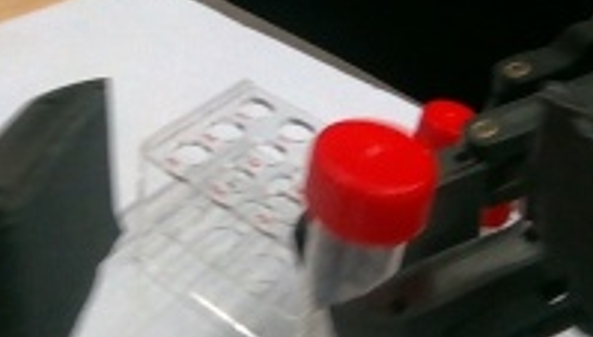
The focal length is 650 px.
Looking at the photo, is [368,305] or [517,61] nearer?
[368,305]

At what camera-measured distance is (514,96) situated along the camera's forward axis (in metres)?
0.155

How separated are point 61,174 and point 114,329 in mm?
230

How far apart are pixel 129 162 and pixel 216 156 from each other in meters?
0.110

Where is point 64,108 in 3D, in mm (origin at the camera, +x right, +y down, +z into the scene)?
(-33, -8, 89)

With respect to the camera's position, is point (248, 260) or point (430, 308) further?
point (248, 260)

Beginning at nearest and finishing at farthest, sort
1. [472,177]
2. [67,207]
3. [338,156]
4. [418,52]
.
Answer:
[67,207], [338,156], [472,177], [418,52]

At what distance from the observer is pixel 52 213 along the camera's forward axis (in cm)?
7.8

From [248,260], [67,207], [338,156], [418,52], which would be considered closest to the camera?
[67,207]

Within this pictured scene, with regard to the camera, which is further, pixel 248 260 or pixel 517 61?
pixel 248 260

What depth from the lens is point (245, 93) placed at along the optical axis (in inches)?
12.83

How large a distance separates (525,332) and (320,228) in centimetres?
4.4

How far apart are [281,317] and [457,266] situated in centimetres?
20.8

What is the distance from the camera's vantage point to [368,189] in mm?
102

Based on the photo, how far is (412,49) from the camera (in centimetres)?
106.1

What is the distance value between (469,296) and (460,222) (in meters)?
0.033

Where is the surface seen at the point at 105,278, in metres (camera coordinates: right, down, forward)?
(-0.092, 0.052, 0.313)

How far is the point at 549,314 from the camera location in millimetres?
122

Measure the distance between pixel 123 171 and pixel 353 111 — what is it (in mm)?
168

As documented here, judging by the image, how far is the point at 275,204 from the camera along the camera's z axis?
27.2 cm

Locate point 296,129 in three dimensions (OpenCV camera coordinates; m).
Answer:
(0.000, -0.019, 0.317)

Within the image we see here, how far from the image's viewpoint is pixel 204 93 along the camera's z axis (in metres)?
0.446

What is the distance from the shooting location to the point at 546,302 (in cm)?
12.1
